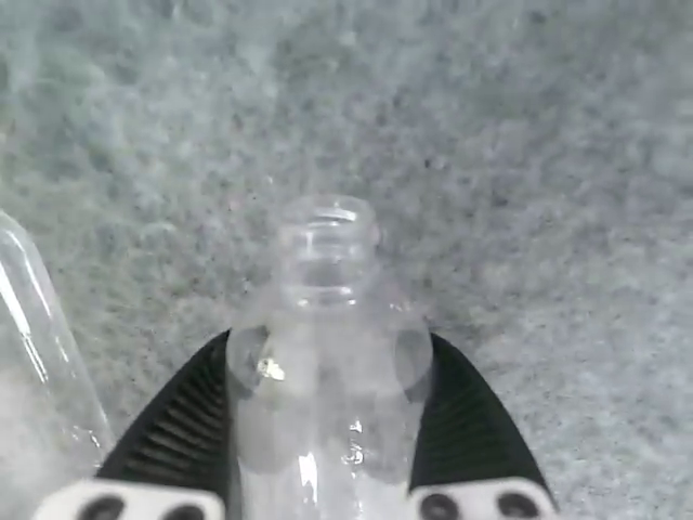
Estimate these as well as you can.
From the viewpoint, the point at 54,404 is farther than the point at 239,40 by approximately 4.4 cm.
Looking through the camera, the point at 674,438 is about 15.3 cm away.
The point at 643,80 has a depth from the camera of 11.0 cm.
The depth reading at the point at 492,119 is 11.4 cm.
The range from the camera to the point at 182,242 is 12.9 cm.
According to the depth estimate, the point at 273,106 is 11.4 cm from the camera.
